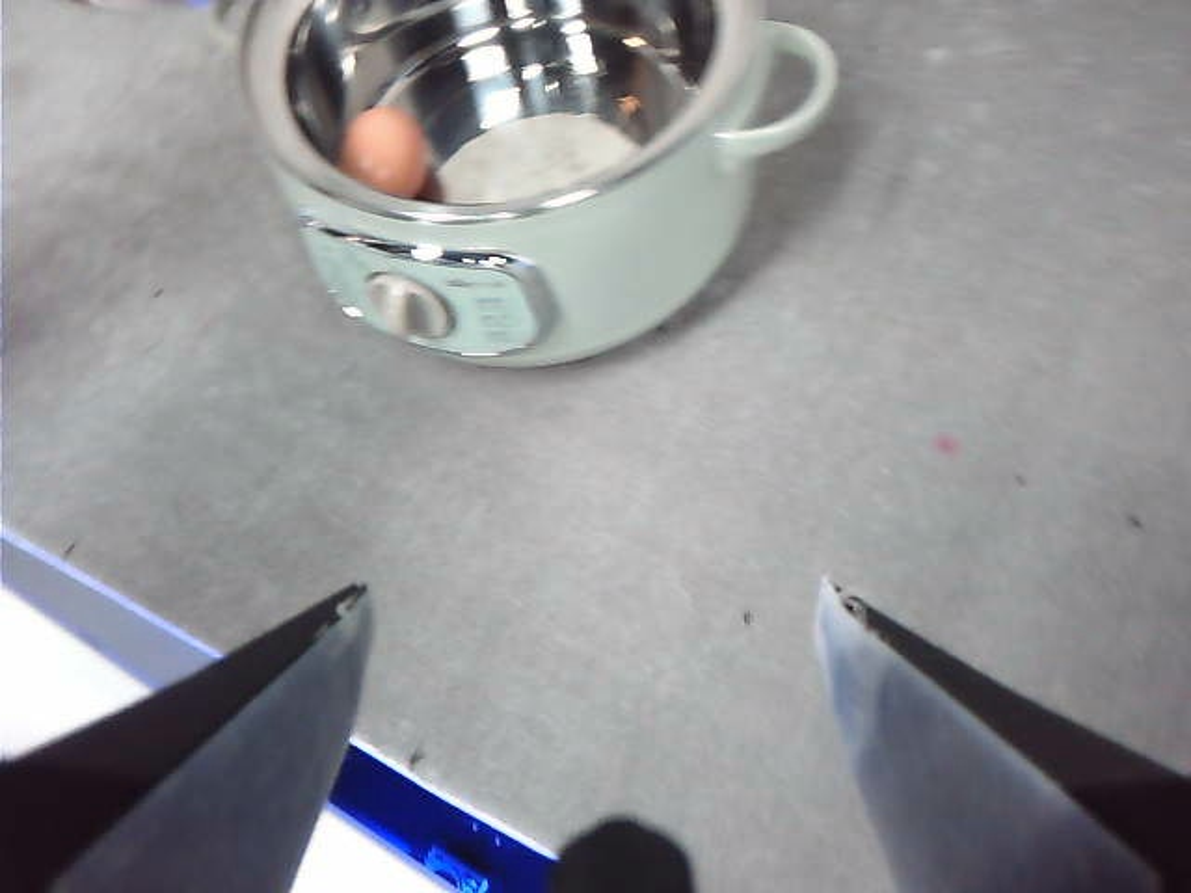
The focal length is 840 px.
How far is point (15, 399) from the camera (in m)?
0.473
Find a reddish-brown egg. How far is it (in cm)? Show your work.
Location: (386, 151)
Edges: (341, 151), (428, 151)
Span in the image = 428 - 341 = 87 px
Actual span ~ 4.4 cm
Distance = focal length * actual span / span in the image = 840 * 4.4 / 87 = 42.5 cm
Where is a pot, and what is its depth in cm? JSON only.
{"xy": [523, 168], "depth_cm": 47.1}
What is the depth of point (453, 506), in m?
0.424
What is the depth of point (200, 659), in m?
0.403
